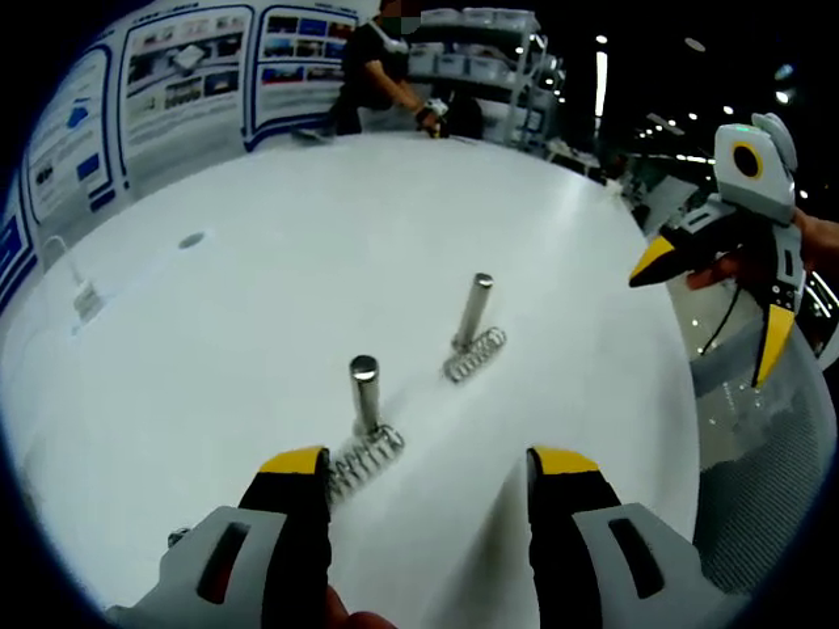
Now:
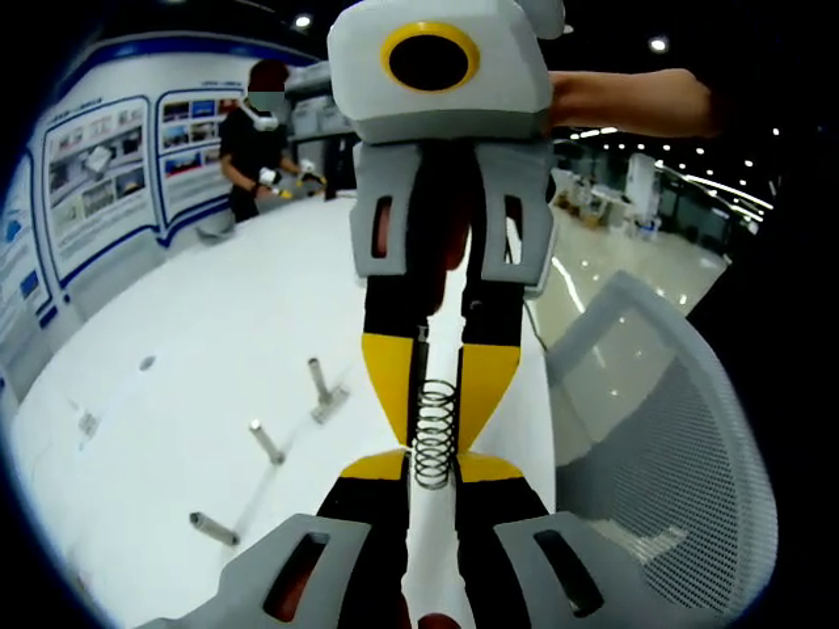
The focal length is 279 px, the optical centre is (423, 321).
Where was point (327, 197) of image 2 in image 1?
[440, 135]
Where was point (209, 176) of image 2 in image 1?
[308, 91]
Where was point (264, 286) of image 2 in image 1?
[371, 187]
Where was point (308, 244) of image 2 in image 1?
[425, 164]
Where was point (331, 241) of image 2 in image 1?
[451, 168]
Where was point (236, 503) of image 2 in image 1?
hidden
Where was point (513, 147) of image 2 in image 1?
moved
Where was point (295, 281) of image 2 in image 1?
[413, 191]
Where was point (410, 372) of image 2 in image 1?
moved
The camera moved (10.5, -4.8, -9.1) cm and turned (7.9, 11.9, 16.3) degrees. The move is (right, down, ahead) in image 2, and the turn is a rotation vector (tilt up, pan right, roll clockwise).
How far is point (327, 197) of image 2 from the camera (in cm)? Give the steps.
Same point in image 1: (440, 135)
Lens distortion: too large to triangulate
Estimated depth ≈ 135.0 cm
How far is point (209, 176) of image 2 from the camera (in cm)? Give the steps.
Same point in image 1: (308, 91)
Lens distortion: too large to triangulate
Estimated depth ≈ 157.1 cm
